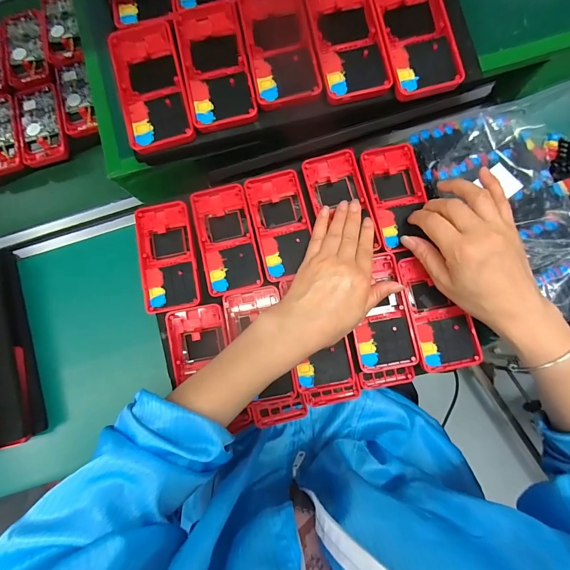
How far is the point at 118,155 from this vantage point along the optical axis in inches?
13.66

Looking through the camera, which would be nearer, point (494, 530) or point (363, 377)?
point (494, 530)

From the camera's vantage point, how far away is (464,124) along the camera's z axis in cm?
40.7

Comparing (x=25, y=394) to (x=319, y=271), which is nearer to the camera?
(x=319, y=271)

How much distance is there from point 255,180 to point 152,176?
0.121 meters

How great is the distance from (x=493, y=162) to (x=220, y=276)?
0.367 meters

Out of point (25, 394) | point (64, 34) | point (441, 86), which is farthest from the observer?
point (64, 34)

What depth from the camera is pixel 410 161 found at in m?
0.369

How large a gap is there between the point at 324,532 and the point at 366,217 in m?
0.291

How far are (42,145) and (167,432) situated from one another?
47.0 centimetres

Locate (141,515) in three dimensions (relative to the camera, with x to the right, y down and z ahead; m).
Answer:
(-0.112, 0.180, 0.245)

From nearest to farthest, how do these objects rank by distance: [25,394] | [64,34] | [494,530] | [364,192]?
1. [494,530]
2. [364,192]
3. [25,394]
4. [64,34]

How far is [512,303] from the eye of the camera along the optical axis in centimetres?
27.7

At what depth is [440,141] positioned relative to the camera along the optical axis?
1.299 ft

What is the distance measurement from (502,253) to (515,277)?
0.024m

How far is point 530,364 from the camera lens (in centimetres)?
29.9

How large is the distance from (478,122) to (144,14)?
410 mm

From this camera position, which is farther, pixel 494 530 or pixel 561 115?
pixel 561 115

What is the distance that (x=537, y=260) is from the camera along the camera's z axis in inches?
14.58

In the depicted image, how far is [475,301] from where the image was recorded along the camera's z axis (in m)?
0.295

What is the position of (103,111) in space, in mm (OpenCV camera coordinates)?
(-206, -197, 356)

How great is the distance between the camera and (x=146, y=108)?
31.0cm

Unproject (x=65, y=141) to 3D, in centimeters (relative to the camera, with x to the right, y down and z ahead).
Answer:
(-32.6, -21.3, 46.4)
